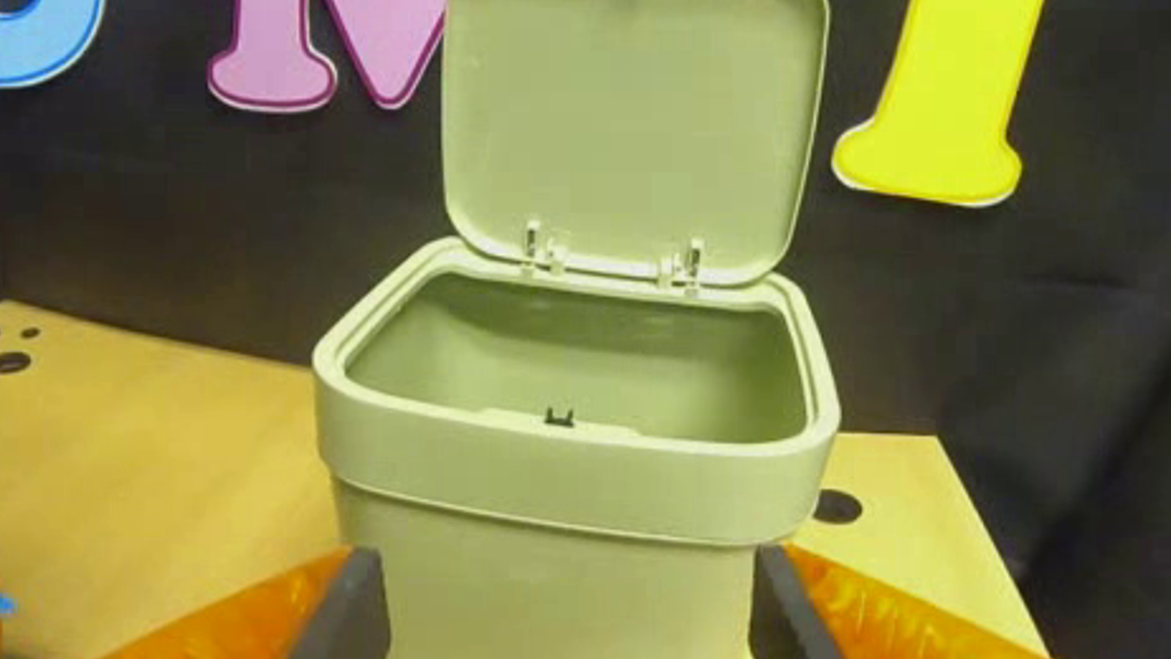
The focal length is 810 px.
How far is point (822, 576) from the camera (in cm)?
12.6
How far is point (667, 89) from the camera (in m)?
0.40
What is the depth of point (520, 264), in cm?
44.0
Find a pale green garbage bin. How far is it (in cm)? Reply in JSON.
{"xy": [576, 518], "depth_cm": 25.7}
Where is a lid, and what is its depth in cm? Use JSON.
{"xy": [632, 36], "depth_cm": 39.4}
